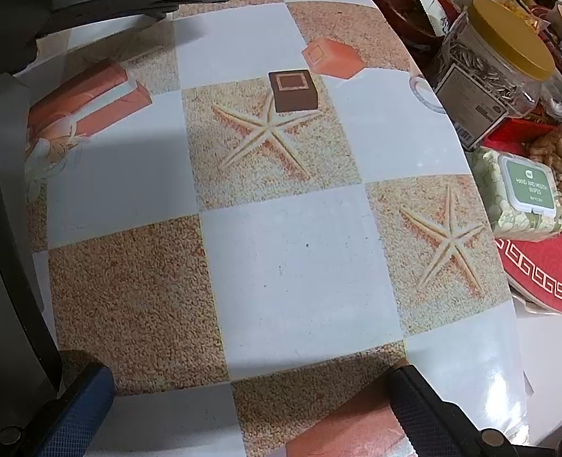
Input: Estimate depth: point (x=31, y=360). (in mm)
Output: 87 millimeters
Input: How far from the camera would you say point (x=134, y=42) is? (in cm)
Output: 16.4 centimeters
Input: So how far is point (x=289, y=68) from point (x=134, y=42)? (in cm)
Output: 9.6 centimeters
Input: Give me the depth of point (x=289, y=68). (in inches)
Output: 6.4 inches
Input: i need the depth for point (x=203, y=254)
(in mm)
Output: 129 millimeters
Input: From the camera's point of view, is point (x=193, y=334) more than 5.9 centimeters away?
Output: yes
